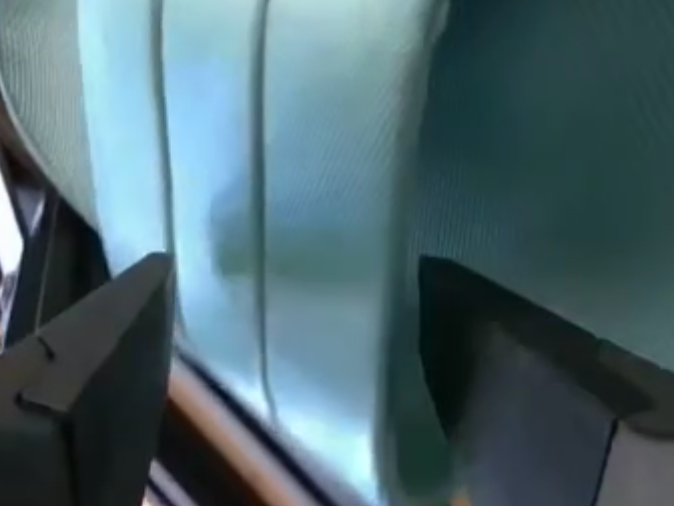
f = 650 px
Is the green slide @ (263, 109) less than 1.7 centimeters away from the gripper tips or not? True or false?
False
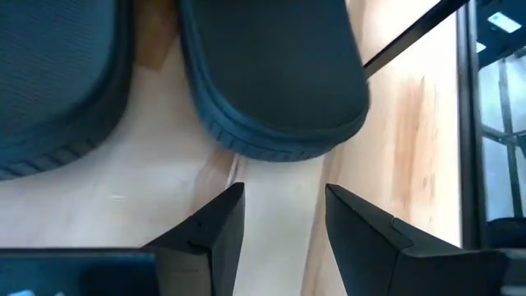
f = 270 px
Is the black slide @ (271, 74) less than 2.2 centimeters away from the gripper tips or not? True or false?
False
